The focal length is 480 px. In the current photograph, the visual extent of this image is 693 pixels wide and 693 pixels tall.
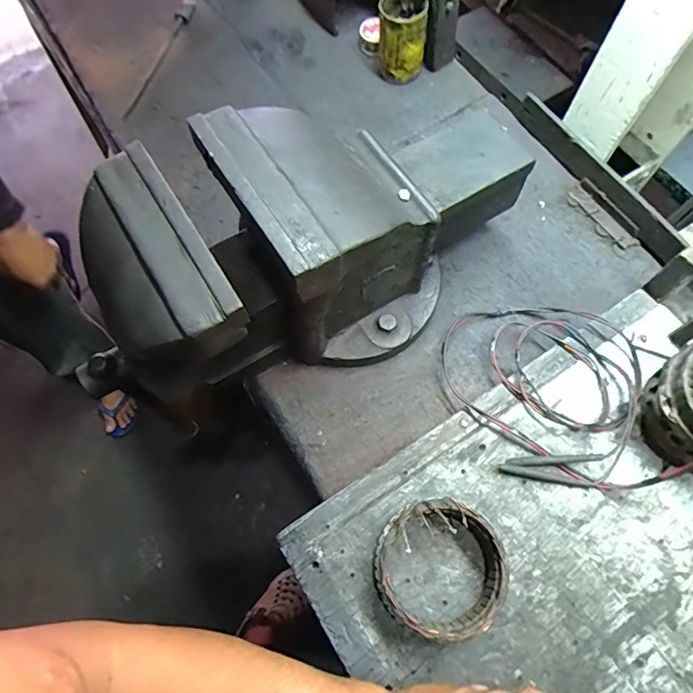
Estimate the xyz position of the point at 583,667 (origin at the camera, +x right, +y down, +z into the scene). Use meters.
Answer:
(0.242, 0.329, 0.495)

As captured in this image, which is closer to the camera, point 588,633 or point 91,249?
point 91,249

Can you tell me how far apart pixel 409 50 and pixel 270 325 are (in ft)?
1.785

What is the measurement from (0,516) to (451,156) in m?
1.483

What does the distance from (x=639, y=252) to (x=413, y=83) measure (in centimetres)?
45.6

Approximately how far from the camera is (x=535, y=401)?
1.955 feet

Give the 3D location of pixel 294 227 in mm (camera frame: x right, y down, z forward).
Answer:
(-43, -99, 402)

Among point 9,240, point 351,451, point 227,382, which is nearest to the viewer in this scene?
point 351,451

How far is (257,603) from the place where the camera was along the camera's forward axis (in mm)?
1224

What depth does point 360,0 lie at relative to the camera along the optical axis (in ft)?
2.749

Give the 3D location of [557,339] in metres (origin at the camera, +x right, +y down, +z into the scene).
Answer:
(0.281, -0.010, 0.644)

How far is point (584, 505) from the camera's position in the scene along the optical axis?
1.812 feet

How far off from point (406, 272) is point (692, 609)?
1.563 feet

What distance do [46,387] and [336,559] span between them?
124.1 centimetres

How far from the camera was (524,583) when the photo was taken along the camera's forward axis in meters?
0.522

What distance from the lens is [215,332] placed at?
0.382 metres

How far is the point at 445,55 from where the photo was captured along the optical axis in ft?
2.641

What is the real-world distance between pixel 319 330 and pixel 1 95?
163.6 centimetres

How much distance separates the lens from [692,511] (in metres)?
0.549

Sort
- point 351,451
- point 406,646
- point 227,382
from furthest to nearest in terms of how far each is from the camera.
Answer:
point 227,382 > point 351,451 > point 406,646

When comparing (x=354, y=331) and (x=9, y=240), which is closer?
(x=354, y=331)

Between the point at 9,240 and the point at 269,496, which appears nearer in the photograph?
the point at 9,240

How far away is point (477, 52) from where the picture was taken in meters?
1.080
